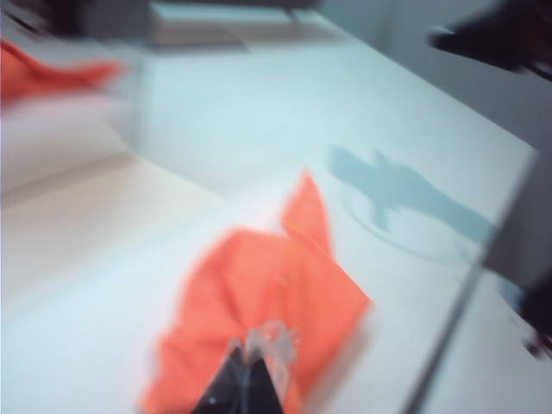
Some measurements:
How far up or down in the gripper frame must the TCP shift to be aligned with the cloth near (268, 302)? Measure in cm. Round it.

Down: 11 centimetres

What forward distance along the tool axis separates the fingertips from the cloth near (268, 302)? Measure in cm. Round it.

Around 14 centimetres

